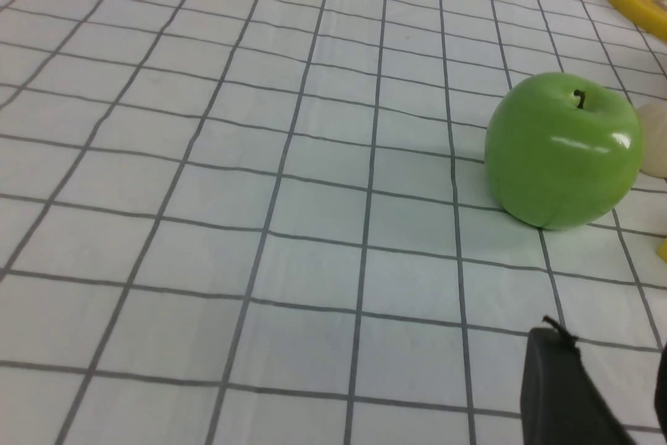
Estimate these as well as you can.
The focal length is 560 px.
- If the green apple slid sideways at a constant speed, which way, left or right, would get it out of the photo sooner? Format: JSON
- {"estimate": "right"}
- If you covered the half of the photo that does show the green apple, which half would stay visible, right or left? Format: JSON
- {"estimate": "left"}
